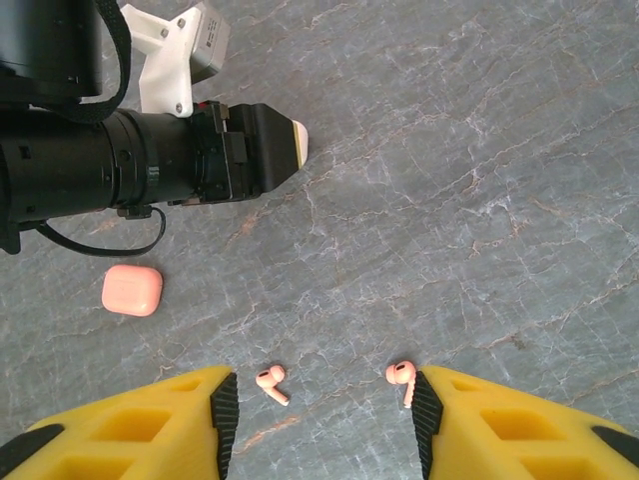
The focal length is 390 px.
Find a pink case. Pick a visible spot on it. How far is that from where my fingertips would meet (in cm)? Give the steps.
Where the fingertips would meet: at (325, 383), depth ~ 9.3 cm
Pink case: at (132, 292), depth ~ 35.3 cm
Forward = object depth - fingertip depth = 35.3 - 9.3 = 26.0 cm
Right of the fingertips ~ -17.4 cm
Down from the fingertips ~ 1.5 cm
Total distance = sqrt(forward**2 + right**2 + down**2) = sqrt(26.0**2 + (-17.4)**2 + 1.5**2) = 31.3 cm
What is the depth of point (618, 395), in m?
0.250
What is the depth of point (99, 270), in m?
0.395
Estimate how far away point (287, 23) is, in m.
0.386
